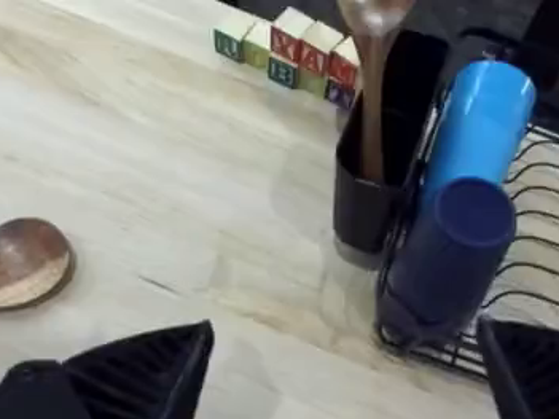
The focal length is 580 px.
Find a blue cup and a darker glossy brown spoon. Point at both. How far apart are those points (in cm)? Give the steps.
Blue cup: pixel (491, 102), depth ≈ 48.5 cm
Darker glossy brown spoon: pixel (19, 262), depth ≈ 44.4 cm
Offset in the image plane ≈ 39.4 cm
Depth offset = 48.5 - 44.4 = 4.1 cm
Straight-line distance = sqrt(offset in the image plane^2 + depth offset^2) = sqrt(39.4^2 + 4.1^2) = 39.6 cm
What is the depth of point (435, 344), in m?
0.466
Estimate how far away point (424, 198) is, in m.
0.463
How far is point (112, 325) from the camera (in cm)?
44.9
